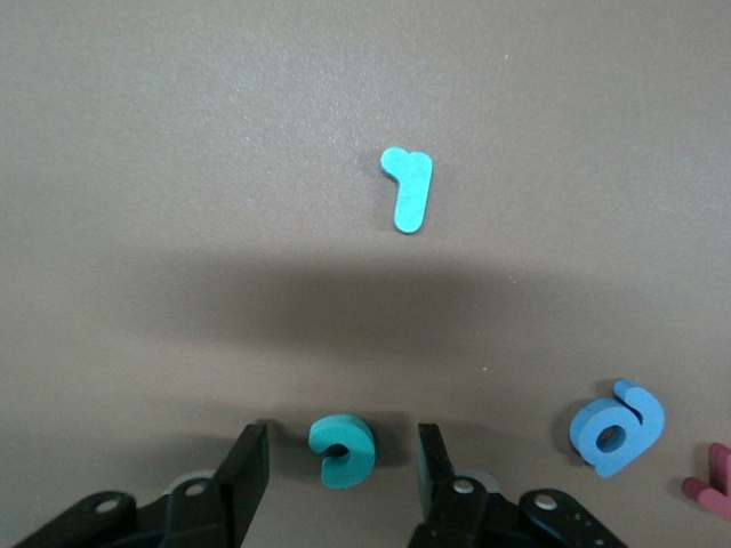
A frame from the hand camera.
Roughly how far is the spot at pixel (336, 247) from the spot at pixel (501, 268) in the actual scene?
Estimated: 58 millimeters.
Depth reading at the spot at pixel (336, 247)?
151 millimeters from the camera.
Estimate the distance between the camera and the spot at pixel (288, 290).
About 153 millimeters from the camera.
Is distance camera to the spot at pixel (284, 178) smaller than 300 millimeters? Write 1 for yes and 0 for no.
1
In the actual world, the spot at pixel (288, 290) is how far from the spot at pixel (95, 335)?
69 millimeters or so.
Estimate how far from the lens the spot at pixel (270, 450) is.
The camera is 162 millimeters from the spot at pixel (270, 450).
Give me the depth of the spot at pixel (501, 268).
154 millimeters from the camera.
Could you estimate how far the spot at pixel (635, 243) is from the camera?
Approximately 155 millimeters.
